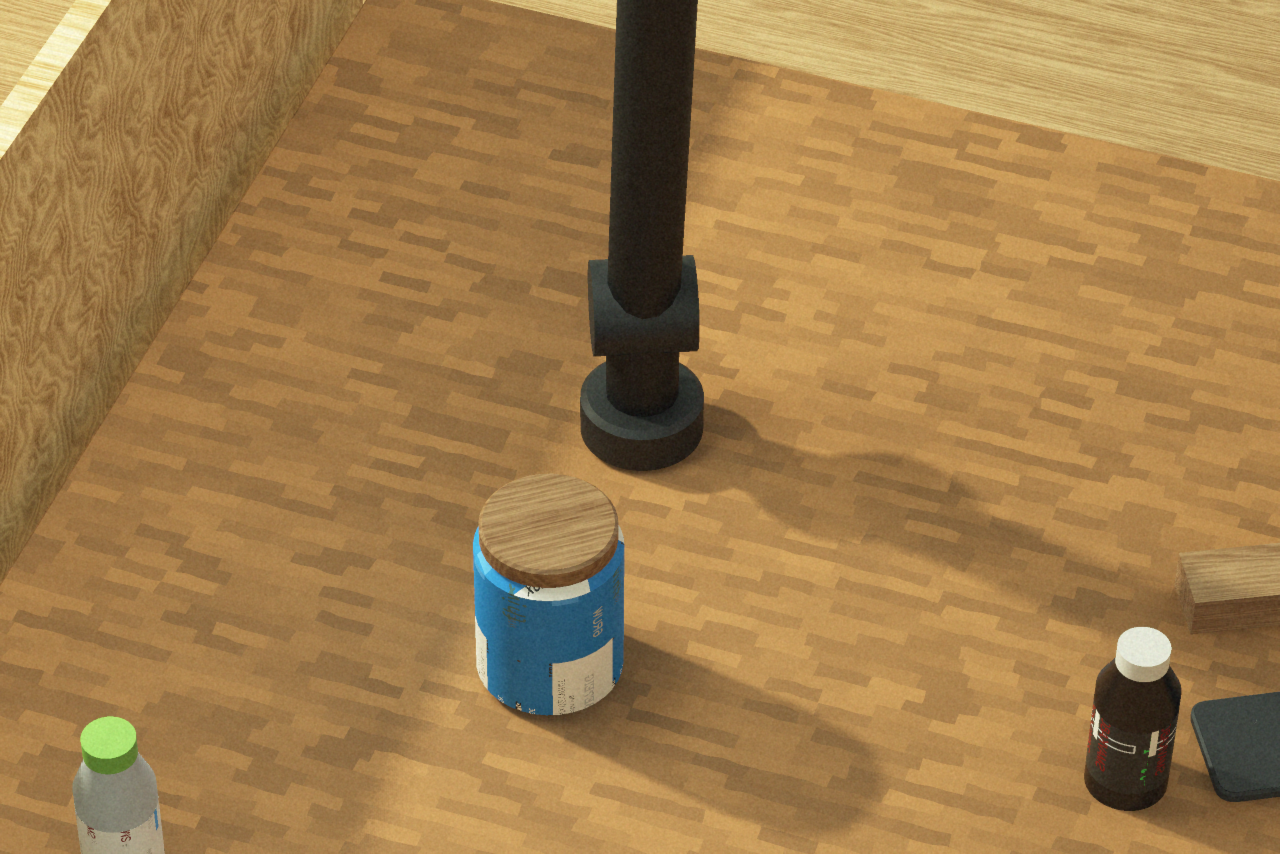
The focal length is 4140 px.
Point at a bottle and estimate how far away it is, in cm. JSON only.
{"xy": [115, 793], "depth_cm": 224.1}
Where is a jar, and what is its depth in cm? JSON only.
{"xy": [549, 594], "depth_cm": 234.3}
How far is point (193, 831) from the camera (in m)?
2.36
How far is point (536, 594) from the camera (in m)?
2.34
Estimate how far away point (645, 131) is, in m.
2.33
